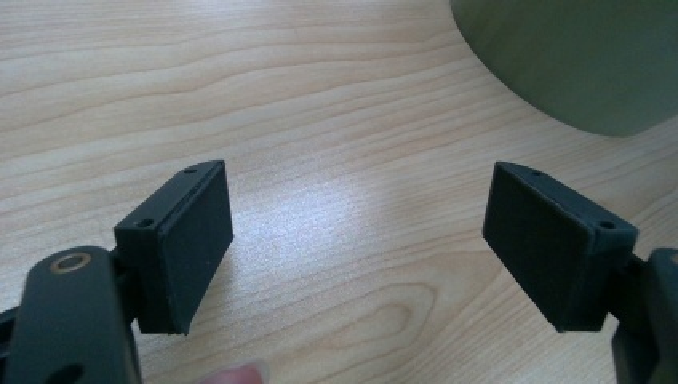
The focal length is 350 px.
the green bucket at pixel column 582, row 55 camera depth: 16.9cm.
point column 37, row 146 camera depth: 11.7cm.
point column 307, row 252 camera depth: 12.5cm.
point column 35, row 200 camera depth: 10.9cm.
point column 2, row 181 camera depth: 10.9cm.
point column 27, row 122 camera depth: 11.9cm.
